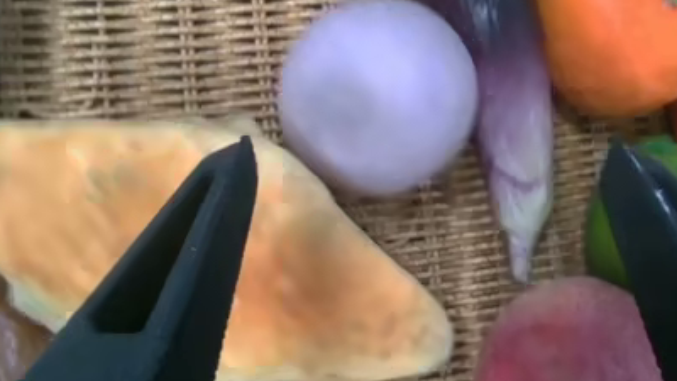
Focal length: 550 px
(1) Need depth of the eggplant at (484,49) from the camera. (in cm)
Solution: 18.2 cm
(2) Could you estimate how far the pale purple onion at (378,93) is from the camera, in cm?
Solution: 16.8 cm
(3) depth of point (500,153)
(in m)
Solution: 0.190 m
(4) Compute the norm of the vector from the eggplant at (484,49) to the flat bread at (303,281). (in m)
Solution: 0.097 m
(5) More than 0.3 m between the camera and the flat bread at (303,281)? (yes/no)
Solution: No
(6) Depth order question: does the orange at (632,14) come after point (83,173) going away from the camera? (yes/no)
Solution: Yes
